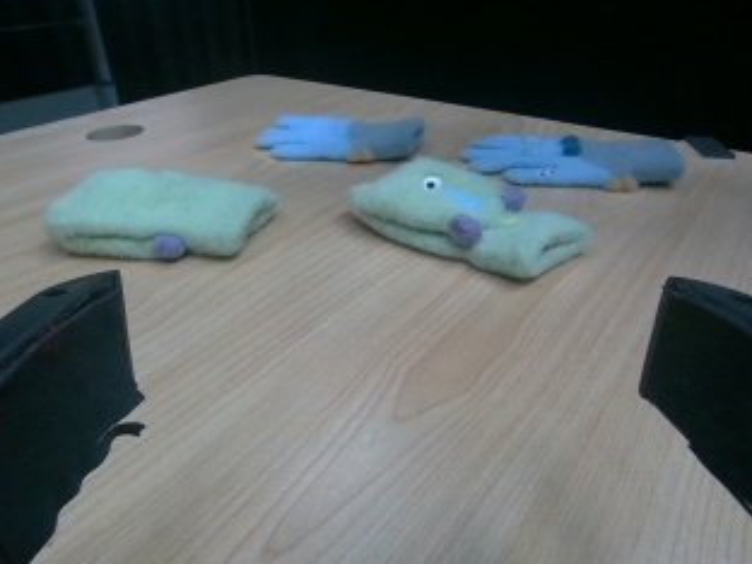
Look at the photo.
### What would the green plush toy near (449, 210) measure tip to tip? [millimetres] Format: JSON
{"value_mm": 115}

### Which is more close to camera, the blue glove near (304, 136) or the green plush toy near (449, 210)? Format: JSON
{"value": "green plush toy"}

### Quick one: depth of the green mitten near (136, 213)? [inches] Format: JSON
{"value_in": 10.6}

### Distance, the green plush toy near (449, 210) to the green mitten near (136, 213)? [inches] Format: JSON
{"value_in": 6.3}

